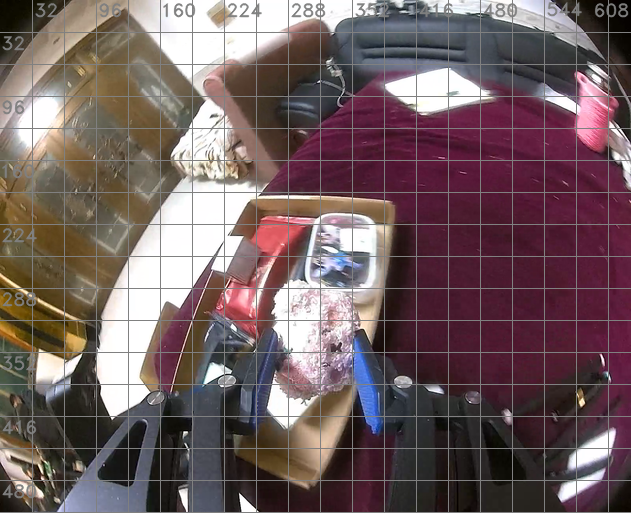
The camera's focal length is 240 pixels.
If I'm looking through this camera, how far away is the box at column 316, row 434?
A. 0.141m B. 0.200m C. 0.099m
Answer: B
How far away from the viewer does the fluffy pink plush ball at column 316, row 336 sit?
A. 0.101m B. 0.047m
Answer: A
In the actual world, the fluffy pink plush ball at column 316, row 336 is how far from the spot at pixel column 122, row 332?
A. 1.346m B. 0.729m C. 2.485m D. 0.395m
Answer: C
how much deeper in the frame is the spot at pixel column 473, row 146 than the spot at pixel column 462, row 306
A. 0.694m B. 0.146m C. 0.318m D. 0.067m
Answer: D
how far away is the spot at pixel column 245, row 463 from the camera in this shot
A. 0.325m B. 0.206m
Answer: B
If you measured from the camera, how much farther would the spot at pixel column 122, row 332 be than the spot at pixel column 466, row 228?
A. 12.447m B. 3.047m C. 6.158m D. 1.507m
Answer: D
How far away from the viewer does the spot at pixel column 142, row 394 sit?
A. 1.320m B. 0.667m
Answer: A
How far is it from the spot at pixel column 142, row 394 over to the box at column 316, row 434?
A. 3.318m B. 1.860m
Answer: B
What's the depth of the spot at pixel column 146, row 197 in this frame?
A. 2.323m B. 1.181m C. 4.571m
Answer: A
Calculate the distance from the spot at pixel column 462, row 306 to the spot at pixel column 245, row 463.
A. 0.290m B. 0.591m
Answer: A
